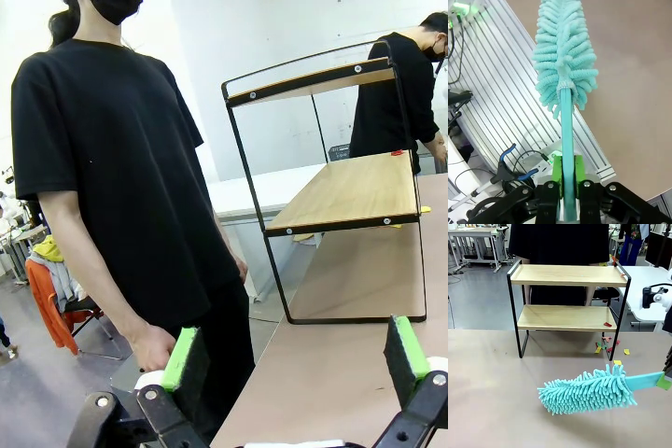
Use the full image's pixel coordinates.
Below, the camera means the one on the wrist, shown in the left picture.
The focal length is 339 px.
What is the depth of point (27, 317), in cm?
287.9
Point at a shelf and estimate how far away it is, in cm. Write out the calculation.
Pixel: (353, 190)
Endpoints: (290, 201), (416, 185)
Size in pixels = √((416 − 290)² + (201 − 185)²) = 127 px
True size ≈ 19.9 cm
Depth = focal length × true size ÷ size in pixels = 339 × 19.9 ÷ 127 = 53.1 cm
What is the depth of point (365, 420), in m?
0.30
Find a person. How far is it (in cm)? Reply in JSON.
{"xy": [111, 141], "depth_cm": 53.7}
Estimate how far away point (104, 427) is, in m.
0.08
